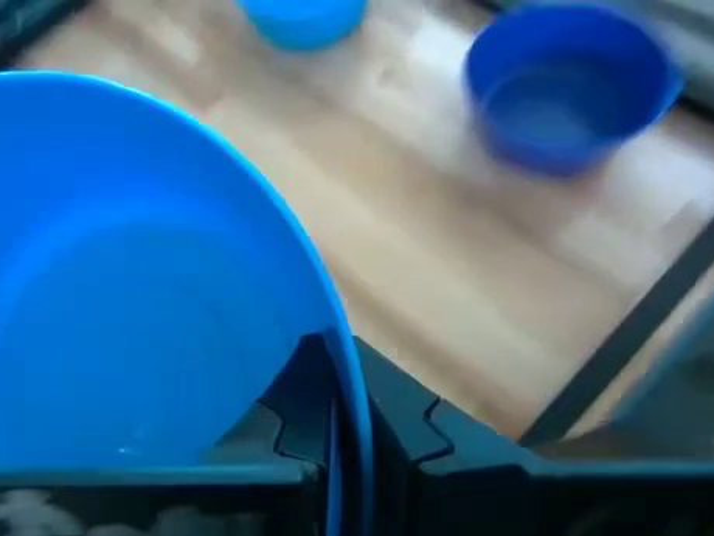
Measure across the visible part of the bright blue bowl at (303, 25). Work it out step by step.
Actual size ≈ 8.3 cm
Opposite edges: (253, 25), (357, 25)
Apparent size = 357 - 253 = 104 px
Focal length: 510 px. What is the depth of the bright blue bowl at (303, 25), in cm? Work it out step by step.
Distance = focal length · actual size / apparent size = 510 · 8.3 / 104 = 40.7 cm
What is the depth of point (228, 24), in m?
0.445
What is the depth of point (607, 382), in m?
0.271
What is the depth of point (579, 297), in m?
0.292
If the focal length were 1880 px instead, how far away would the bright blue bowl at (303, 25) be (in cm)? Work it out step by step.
Distance = focal length · actual size / apparent size = 1880 · 8.3 / 104 = 150.0 cm
